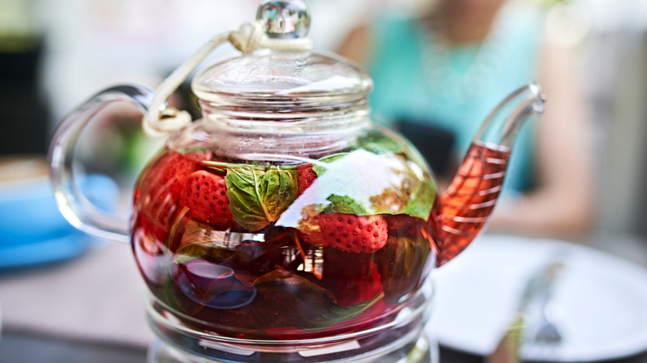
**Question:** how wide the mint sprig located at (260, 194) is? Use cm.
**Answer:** 3.1

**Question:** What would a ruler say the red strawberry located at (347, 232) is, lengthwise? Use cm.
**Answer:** 3.7

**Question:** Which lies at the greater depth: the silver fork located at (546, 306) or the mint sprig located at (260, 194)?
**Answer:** silver fork

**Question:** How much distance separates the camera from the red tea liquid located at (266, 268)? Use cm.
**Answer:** 33.7

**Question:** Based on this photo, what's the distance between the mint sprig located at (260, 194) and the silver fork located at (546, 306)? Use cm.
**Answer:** 25.7

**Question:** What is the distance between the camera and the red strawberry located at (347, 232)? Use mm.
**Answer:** 341

